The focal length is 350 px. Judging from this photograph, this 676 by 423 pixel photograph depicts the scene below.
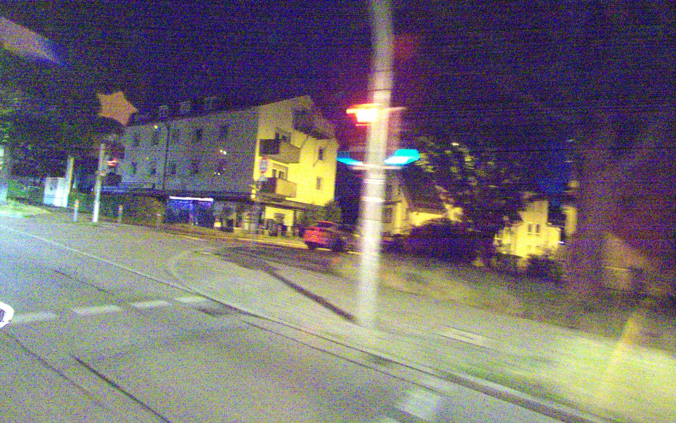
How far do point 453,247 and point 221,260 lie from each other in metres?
10.8

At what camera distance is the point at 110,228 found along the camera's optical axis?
14.5m

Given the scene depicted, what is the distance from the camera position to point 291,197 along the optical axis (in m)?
27.6

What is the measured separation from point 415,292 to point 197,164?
84.4ft

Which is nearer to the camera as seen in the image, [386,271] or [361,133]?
[361,133]

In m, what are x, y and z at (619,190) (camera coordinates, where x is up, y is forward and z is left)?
(0.67, 7.97, -6.43)

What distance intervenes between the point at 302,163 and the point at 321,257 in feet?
62.8

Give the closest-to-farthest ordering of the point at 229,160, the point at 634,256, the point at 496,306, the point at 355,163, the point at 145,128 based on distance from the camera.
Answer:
1. the point at 355,163
2. the point at 496,306
3. the point at 634,256
4. the point at 229,160
5. the point at 145,128

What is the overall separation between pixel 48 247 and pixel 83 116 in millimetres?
13985

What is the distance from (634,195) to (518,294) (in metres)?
12.6

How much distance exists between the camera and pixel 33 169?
36339 millimetres

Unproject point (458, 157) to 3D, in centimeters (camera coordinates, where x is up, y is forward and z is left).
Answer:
(310, 1762, -601)

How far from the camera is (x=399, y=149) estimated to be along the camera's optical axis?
197 inches

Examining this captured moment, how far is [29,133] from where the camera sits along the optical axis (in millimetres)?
15525

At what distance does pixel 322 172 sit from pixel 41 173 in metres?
30.2

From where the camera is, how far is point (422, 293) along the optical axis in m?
7.93

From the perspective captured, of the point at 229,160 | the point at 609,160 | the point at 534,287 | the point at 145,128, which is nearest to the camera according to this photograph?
the point at 609,160

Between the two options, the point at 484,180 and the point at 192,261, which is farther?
the point at 484,180

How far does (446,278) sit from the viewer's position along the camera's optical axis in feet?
31.8

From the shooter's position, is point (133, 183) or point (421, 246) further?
point (133, 183)

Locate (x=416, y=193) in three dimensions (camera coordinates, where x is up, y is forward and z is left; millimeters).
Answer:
(2852, 37088, -8192)

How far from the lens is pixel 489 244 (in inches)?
759

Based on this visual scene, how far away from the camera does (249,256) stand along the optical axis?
10.5 m
